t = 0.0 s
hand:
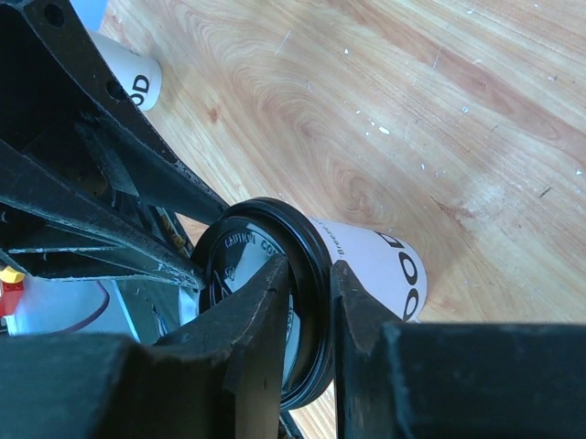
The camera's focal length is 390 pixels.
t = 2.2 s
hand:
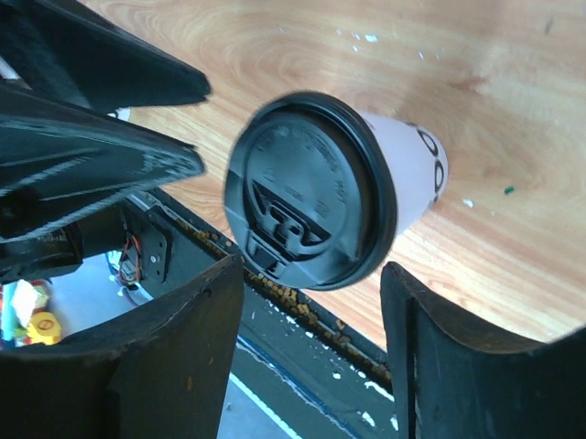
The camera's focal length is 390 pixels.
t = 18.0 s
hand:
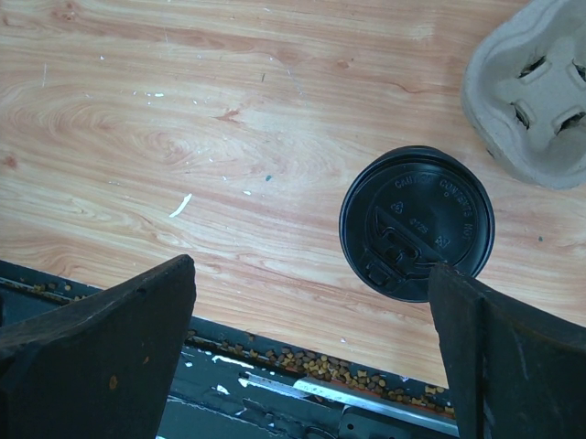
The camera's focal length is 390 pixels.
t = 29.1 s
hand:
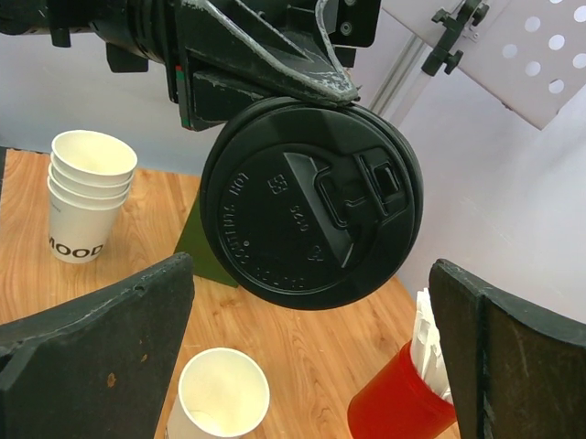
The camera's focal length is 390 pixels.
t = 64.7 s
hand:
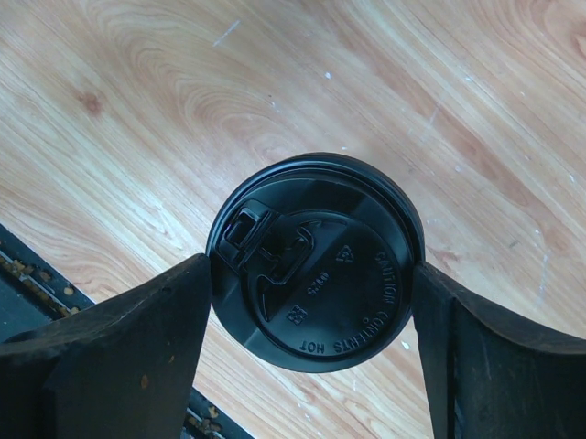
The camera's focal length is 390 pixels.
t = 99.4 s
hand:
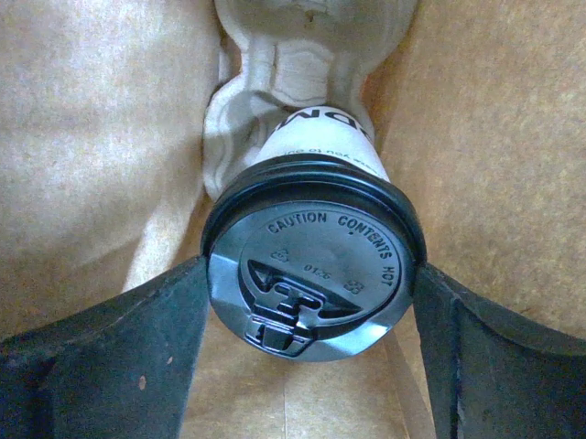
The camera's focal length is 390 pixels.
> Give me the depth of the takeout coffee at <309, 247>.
approximately 5.2 inches
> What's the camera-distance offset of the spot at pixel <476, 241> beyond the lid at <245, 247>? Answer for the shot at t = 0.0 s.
approximately 1.8 inches
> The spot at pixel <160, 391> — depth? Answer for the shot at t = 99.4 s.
approximately 4.2 inches
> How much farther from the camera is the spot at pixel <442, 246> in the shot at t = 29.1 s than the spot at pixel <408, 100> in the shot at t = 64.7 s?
21.1 inches
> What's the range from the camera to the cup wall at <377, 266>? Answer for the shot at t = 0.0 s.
approximately 7.6 inches
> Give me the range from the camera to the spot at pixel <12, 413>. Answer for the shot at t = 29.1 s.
approximately 2.7 inches
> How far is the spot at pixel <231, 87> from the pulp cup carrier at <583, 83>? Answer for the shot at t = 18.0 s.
approximately 10.8 inches
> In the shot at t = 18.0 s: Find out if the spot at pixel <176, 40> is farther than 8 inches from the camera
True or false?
true
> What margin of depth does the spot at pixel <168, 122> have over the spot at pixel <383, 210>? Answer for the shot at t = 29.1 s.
approximately 25.9 inches
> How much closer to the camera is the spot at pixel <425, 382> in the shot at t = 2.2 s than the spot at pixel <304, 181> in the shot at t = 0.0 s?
9.0 inches
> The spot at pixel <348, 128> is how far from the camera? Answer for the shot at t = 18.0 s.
approximately 13.0 inches
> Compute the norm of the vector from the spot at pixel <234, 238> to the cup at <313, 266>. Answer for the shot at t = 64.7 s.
approximately 1.2 inches
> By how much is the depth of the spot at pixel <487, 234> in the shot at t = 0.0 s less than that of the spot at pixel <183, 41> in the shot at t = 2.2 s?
6.8 inches
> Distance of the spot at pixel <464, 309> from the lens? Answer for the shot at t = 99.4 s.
approximately 3.5 inches
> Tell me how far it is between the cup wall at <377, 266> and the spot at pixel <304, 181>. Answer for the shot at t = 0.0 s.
approximately 5.0 inches
